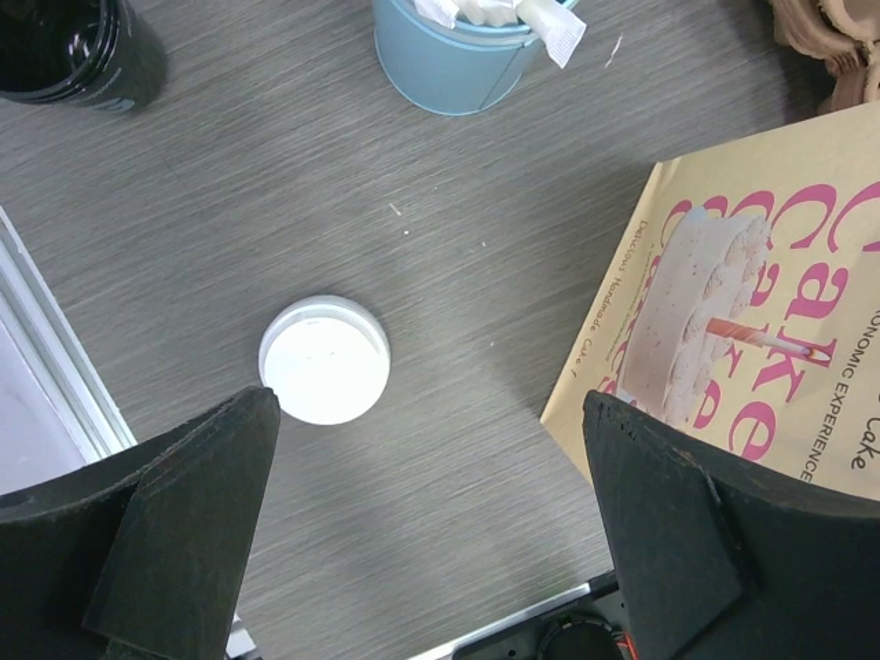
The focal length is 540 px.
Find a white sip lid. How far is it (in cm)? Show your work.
Pixel: (325, 354)
Opposite edges: (260, 360), (389, 360)
Size in the image = 389 − 260 = 129 px
Physical size ≈ 8.6 cm
Distance = focal length × physical size ÷ size in the image = 540 × 8.6 ÷ 129 = 36.0 cm
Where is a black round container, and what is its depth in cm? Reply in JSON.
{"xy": [105, 76], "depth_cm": 27.6}
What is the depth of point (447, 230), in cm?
38.4
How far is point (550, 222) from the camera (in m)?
0.388
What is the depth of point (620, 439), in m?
0.119
